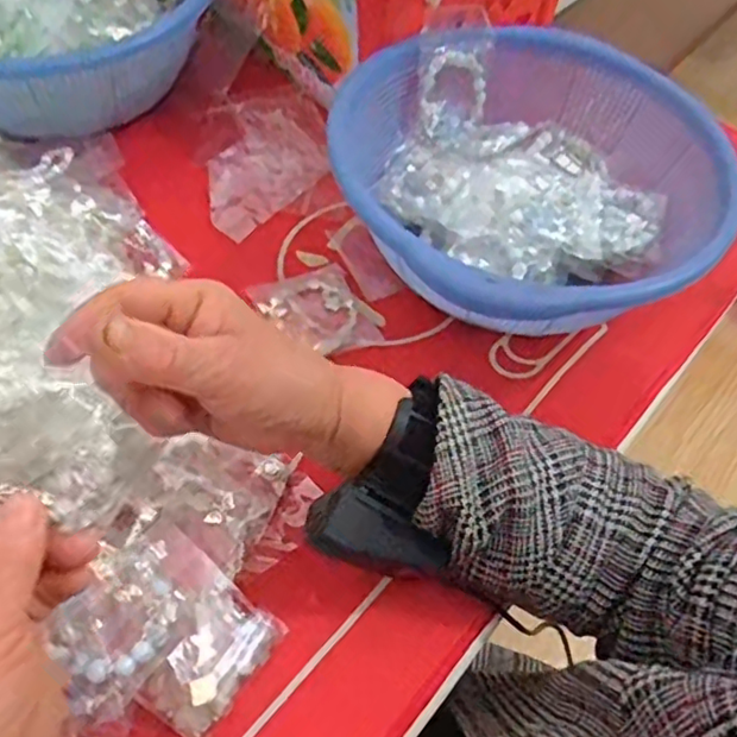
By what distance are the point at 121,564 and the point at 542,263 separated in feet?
1.042

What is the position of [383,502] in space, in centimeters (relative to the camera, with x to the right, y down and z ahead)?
(0.7, 6.4, 32.9)

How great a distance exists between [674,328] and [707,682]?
1.380 ft

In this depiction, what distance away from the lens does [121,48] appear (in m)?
0.508

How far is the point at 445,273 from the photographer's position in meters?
0.391

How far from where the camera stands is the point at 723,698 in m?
0.219

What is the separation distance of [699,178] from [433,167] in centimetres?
17.8

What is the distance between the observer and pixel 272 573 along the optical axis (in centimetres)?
36.7

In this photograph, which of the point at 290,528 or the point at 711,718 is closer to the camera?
the point at 711,718

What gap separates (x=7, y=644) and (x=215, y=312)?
14.9cm

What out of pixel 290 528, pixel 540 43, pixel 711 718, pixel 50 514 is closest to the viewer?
pixel 711 718

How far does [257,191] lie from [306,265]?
0.075 meters

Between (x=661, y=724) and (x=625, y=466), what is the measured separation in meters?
0.143

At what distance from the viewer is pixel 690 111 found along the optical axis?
1.587ft

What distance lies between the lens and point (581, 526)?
334 mm

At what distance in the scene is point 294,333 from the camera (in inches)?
18.50

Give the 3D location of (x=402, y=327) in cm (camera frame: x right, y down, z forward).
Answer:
(2.3, -2.7, 47.9)

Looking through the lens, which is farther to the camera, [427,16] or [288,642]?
[427,16]

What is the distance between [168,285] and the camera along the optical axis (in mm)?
307

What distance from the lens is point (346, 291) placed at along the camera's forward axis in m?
0.487

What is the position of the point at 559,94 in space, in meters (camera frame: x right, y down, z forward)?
(0.145, -0.206, 0.541)

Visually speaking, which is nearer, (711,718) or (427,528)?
(711,718)

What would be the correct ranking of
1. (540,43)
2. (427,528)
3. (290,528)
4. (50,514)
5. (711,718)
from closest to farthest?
(711,718)
(50,514)
(427,528)
(290,528)
(540,43)
